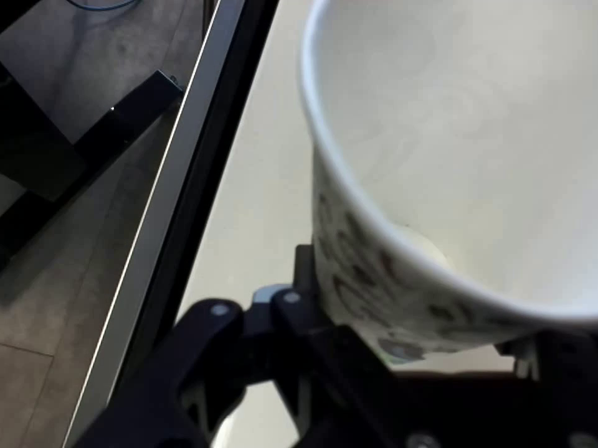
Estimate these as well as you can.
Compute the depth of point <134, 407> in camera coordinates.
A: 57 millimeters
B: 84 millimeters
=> B
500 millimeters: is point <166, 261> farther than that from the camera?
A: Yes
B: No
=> B
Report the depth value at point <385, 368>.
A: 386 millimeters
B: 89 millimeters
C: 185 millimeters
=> B
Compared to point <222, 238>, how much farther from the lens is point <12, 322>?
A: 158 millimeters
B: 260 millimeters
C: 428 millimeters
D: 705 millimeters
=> D
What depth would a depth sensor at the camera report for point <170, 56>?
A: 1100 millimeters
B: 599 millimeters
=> A
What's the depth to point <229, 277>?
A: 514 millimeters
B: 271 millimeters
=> B
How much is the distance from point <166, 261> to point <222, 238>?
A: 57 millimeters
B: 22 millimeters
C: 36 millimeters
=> A
